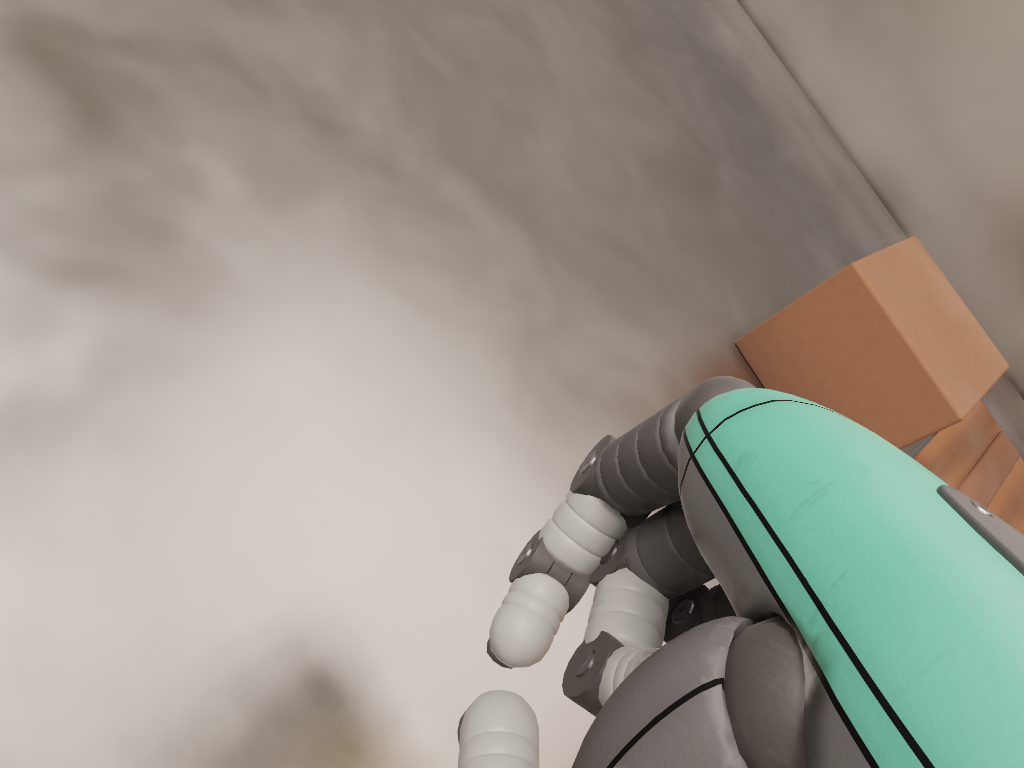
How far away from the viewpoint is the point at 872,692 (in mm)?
79

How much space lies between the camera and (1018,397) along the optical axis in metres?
0.597

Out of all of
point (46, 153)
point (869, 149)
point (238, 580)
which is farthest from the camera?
point (869, 149)

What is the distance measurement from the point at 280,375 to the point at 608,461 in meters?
0.116

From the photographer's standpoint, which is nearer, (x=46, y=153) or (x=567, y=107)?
(x=46, y=153)

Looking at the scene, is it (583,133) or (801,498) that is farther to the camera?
(583,133)

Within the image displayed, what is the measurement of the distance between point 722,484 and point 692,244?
329mm

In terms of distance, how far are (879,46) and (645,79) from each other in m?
0.228

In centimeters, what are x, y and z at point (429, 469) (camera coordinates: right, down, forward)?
(-2.6, 2.7, 26.0)

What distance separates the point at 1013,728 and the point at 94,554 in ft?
0.608

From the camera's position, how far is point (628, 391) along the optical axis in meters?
0.337

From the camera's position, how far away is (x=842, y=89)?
24.62 inches

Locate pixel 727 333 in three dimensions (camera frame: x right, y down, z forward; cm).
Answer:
(10.5, -2.5, 40.4)

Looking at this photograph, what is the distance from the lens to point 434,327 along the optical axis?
29.1 cm

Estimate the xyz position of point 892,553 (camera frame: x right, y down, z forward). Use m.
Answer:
(0.041, 0.018, 0.090)

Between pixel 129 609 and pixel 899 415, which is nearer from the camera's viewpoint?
pixel 129 609

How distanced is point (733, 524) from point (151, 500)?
15.3 cm

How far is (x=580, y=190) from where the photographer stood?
15.32 inches

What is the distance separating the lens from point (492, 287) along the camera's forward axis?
0.319m

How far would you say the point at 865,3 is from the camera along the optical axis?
0.600 metres

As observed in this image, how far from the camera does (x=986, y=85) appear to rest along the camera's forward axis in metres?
0.565

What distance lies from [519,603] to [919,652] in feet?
0.352

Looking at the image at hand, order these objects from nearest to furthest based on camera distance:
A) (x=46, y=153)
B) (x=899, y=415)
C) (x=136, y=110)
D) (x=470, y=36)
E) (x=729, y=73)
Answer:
(x=46, y=153) < (x=136, y=110) < (x=899, y=415) < (x=470, y=36) < (x=729, y=73)
